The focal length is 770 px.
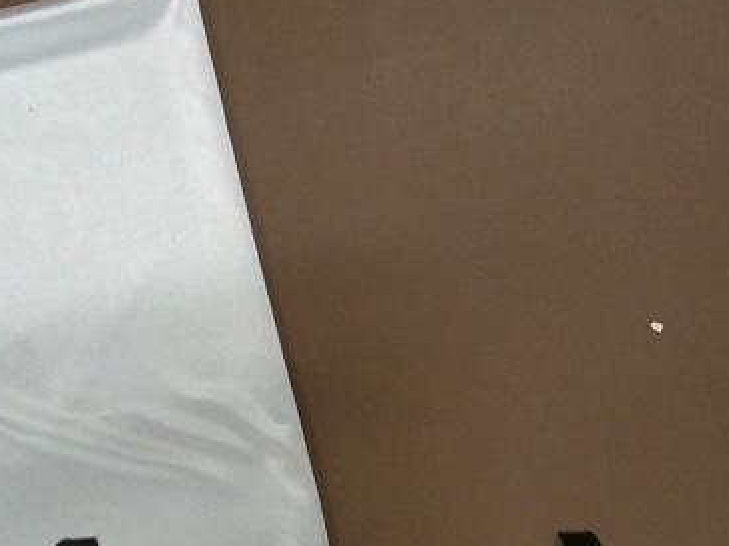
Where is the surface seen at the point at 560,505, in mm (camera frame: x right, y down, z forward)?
(163, 192, 635)

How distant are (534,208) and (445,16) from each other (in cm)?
16.2

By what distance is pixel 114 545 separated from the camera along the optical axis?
2.127 feet

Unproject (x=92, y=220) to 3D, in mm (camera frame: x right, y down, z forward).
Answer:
(-214, -42, 610)

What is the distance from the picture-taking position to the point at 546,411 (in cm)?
62.4

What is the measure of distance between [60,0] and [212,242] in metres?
0.215

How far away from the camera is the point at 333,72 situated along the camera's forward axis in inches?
23.23

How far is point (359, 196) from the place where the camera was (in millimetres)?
603

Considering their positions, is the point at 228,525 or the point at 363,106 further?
the point at 228,525

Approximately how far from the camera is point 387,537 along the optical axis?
2.109 ft

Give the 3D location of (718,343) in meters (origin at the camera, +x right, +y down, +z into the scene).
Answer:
(0.285, 0.057, 0.613)

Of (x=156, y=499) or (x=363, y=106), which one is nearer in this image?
(x=363, y=106)

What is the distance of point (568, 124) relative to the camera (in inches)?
23.28

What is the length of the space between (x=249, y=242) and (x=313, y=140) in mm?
94

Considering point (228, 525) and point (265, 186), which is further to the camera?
point (228, 525)

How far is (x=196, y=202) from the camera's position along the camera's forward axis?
60.7 centimetres

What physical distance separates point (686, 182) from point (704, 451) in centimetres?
22.1

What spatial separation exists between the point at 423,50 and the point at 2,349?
411 mm

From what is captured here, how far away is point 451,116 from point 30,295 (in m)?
0.362

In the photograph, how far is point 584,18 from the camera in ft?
1.902

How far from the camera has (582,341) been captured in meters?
0.615
